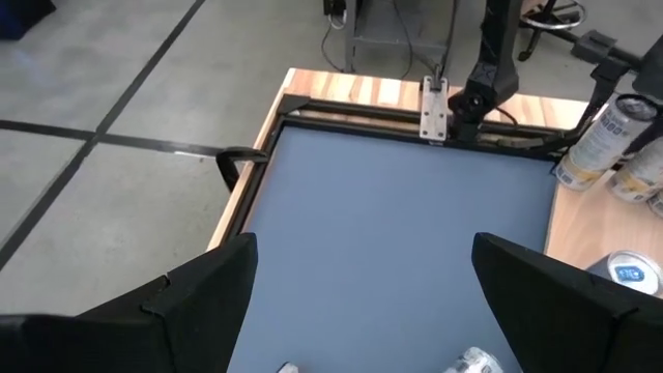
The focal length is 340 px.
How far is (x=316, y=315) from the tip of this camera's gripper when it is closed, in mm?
415

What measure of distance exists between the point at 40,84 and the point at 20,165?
0.683 meters

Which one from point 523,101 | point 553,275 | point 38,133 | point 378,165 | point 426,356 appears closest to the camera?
point 553,275

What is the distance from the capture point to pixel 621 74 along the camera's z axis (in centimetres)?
38.8

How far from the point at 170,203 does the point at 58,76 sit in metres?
1.383

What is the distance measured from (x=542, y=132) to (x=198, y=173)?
4.649 feet

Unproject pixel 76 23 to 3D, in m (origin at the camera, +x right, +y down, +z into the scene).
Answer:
(-1.923, -1.232, 2.464)

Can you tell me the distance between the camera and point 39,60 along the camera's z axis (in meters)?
2.177

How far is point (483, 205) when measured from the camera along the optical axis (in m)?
0.599

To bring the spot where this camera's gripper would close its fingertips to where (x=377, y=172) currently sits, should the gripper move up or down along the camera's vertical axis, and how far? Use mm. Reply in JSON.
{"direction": "up", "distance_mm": 51}

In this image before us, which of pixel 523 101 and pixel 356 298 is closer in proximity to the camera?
pixel 356 298

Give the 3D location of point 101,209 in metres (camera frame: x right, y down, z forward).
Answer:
(-1.052, 0.093, 1.494)

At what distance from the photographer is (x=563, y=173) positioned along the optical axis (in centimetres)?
57.2

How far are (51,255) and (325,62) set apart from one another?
67.25 inches

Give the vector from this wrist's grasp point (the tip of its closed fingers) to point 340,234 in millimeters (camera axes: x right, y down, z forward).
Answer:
(-1, 58, 458)

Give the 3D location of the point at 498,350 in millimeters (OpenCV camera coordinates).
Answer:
(225, 222, 456)

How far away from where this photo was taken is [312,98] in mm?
734

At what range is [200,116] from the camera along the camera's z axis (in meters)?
1.836

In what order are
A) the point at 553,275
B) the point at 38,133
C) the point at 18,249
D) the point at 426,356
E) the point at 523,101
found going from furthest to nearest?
the point at 38,133 → the point at 18,249 → the point at 523,101 → the point at 426,356 → the point at 553,275

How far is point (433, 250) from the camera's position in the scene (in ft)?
1.799

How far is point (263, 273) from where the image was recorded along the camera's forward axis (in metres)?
0.529

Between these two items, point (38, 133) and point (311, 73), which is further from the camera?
point (38, 133)

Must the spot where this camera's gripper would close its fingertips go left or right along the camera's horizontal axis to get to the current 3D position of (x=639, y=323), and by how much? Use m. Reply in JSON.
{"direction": "right", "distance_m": 0.040}

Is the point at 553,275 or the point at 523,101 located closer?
the point at 553,275

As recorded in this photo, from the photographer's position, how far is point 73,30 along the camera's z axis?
2.404 meters

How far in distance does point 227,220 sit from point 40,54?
2.625 meters

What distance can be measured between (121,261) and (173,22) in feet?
6.292
